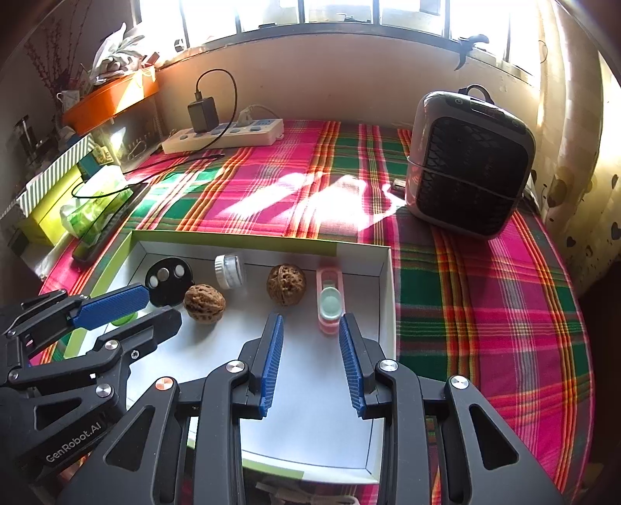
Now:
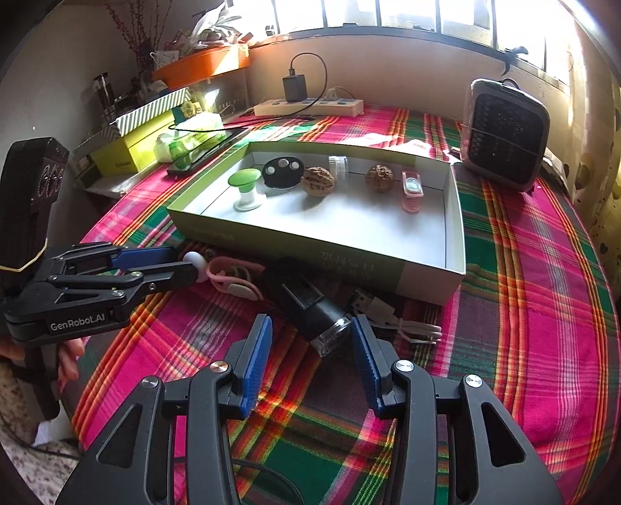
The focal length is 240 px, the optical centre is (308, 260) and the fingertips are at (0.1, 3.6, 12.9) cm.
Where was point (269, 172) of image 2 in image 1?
[153, 285]
